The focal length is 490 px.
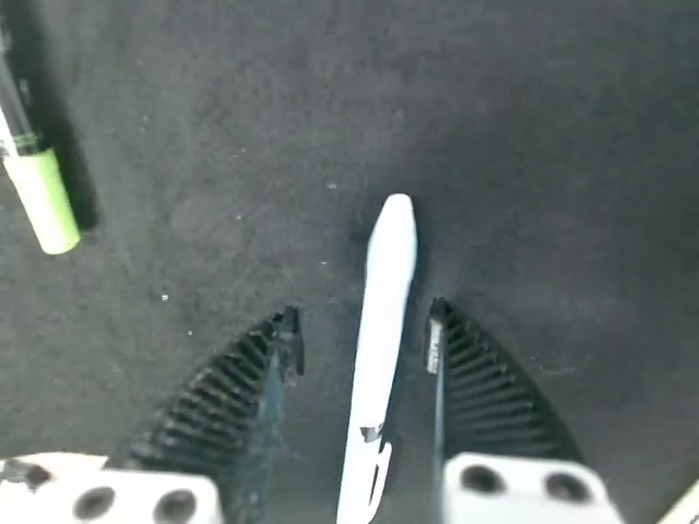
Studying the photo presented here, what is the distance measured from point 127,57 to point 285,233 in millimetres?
53

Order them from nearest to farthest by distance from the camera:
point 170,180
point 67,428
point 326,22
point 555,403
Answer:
1. point 326,22
2. point 170,180
3. point 555,403
4. point 67,428

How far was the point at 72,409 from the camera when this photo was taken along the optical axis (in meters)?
0.18

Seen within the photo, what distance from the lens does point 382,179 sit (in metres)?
0.12

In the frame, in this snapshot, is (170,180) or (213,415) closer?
(213,415)

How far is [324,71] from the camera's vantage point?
4.14 inches

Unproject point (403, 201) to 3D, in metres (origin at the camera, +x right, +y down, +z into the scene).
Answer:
(0.014, -0.013, 0.119)

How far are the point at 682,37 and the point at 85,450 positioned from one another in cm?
22.5

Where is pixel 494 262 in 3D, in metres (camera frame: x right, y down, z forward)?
(0.038, 0.002, 0.126)

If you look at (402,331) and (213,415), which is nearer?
(213,415)

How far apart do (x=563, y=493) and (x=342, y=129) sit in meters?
0.08

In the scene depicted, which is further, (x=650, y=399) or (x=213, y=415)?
(x=650, y=399)

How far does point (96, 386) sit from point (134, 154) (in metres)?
0.09

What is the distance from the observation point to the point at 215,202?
0.12m

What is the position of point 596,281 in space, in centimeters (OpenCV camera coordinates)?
(6.4, 0.6, 12.6)

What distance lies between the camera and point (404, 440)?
0.17 m

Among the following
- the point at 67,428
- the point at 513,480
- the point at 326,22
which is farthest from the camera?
the point at 67,428

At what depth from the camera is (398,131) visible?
0.11m

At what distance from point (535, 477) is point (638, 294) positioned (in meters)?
0.07

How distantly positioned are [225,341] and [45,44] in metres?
0.09

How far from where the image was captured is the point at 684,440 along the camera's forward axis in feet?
0.50

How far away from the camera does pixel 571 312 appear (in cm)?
13.2

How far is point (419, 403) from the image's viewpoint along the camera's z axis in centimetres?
15.9
